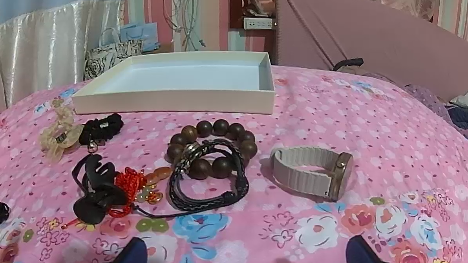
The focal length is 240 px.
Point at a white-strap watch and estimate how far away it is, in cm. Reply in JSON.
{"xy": [328, 182], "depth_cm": 18.5}
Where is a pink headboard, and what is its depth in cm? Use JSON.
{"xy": [324, 28], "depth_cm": 101.4}
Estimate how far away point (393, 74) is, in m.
1.144
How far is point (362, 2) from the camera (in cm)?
96.5
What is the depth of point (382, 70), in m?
1.129
